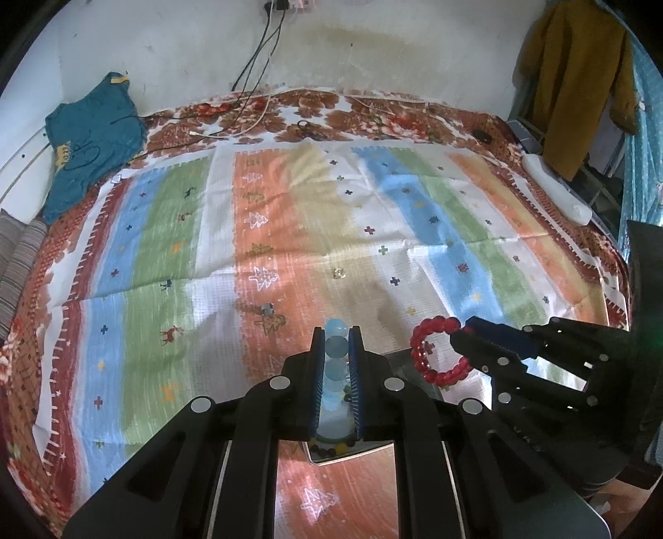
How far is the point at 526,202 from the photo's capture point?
2.160ft

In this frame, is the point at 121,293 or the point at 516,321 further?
the point at 516,321

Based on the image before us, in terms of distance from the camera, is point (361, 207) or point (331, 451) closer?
point (331, 451)

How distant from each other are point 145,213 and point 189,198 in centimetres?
10.5

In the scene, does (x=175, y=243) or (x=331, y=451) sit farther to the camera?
(x=175, y=243)

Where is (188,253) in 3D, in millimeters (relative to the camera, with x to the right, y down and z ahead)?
(-238, -32, 361)

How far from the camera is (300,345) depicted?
306mm

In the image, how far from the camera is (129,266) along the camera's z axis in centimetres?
32.9

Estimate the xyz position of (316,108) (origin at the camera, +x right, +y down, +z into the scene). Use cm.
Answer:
(-6.8, -56.9, 74.6)

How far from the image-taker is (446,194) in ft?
1.853

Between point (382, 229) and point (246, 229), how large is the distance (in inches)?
9.44

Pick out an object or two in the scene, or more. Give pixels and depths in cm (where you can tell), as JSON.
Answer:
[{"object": "striped cloth", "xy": [290, 232], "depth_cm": 42.0}, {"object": "red bead bracelet", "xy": [439, 353]}, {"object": "teal garment", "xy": [93, 137]}]

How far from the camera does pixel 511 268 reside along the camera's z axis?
1.448ft

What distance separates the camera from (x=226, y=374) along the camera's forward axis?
26.1cm

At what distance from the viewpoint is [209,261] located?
0.360 metres

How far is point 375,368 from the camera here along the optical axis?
9.0 centimetres

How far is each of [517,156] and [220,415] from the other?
1270 mm

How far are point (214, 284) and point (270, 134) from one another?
52.1 centimetres
